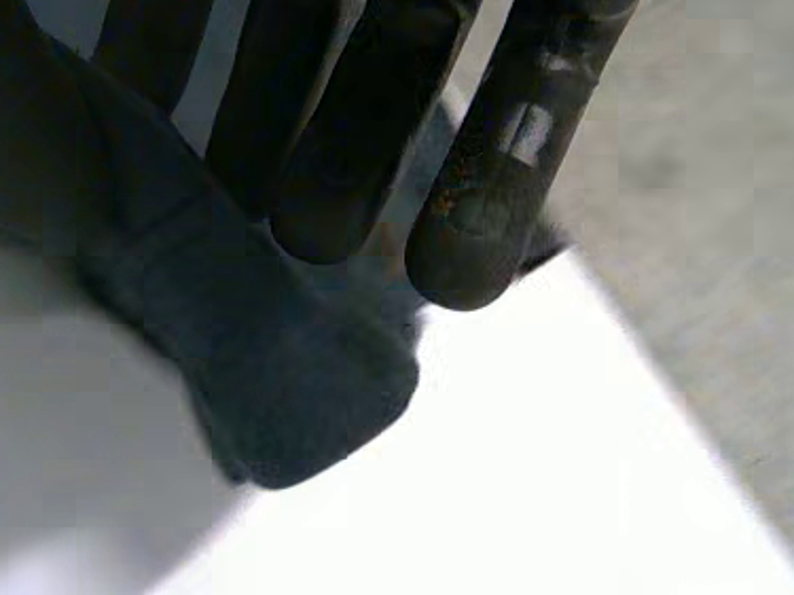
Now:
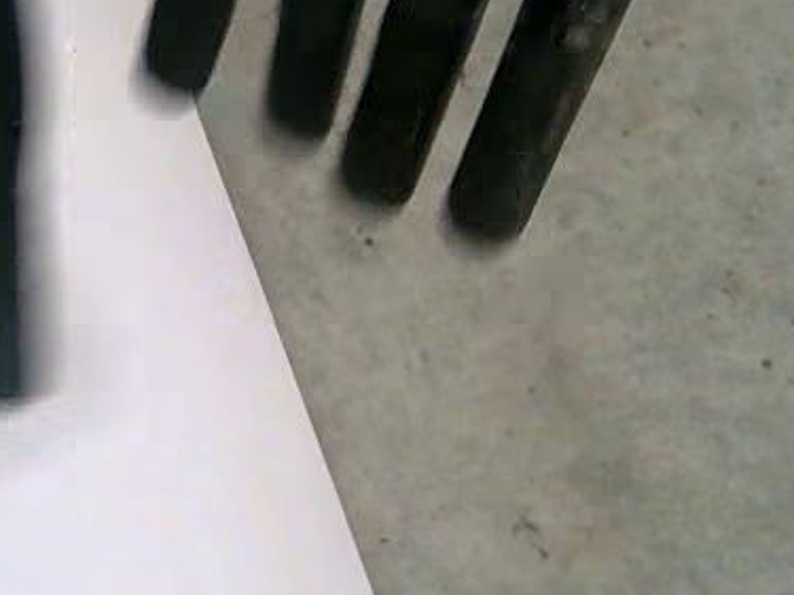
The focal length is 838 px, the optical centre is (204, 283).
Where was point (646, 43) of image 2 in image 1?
out of view
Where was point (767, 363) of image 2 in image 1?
out of view
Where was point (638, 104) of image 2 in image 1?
[760, 31]
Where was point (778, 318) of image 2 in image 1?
out of view
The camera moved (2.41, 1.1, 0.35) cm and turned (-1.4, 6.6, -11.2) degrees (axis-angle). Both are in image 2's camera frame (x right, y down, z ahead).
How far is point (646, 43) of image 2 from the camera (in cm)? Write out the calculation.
In image 1: out of view, so can't triangulate
Estimated depth: about 51.7 cm
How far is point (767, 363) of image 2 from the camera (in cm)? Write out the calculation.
In image 1: out of view, so can't triangulate
Estimated depth: about 49.9 cm
